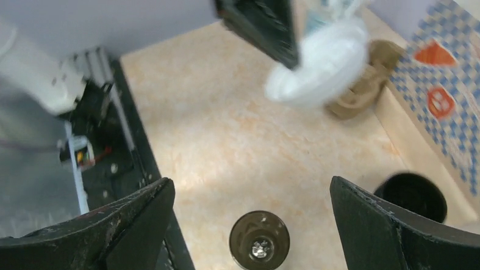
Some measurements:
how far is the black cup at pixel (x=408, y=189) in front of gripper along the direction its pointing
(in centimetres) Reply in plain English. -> Looks like 12.9 cm.
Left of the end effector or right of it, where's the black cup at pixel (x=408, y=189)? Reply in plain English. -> Right, judging by the image.
